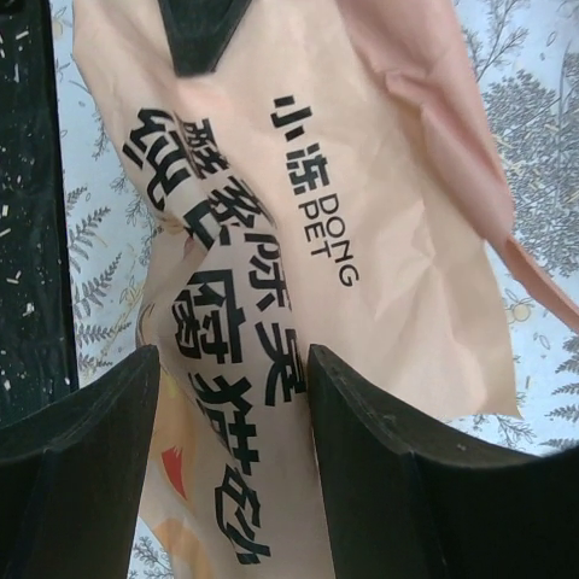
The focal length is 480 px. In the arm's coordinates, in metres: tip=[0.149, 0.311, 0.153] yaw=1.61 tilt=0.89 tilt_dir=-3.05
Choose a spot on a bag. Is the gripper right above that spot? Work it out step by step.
Bag: at (334, 145)
Spot straight below the gripper: (232, 355)
Offset right in the image ≈ 0.032 m
Offset up in the image ≈ 0.066 m
Image right, in the arm's axes = (cos(yaw), sin(yaw)) = (cos(1.61), sin(1.61)) = (-0.039, 0.999)
Image up, in the arm's axes = (-sin(yaw), cos(yaw)) = (-0.999, -0.039)
Move = offset right · image right + offset up · image up = 0.032 · (-0.039, 0.999) + 0.066 · (-0.999, -0.039) = (-0.067, 0.029) m
Goal = tip + move = (0.149, 0.311) + (-0.067, 0.029) = (0.082, 0.340) m
Distance to move = √((-0.067)² + 0.029²) = 0.073 m
Lined up (within 0.02 m)? 0.073 ≥ 0.02, so no
